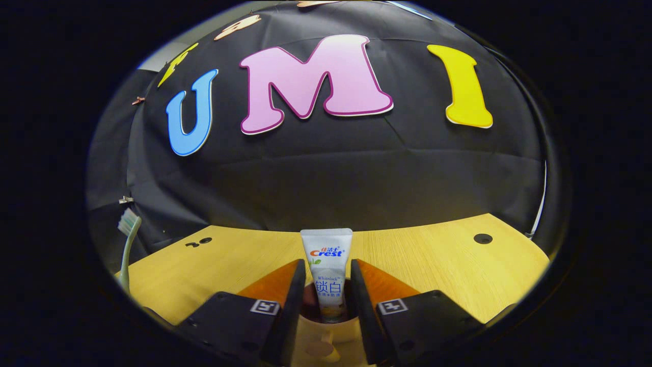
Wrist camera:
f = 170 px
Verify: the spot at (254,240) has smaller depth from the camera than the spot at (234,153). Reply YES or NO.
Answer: NO
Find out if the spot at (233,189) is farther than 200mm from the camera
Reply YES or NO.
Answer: YES
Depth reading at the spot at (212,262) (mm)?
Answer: 318mm.
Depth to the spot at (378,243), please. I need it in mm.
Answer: That's 353mm.
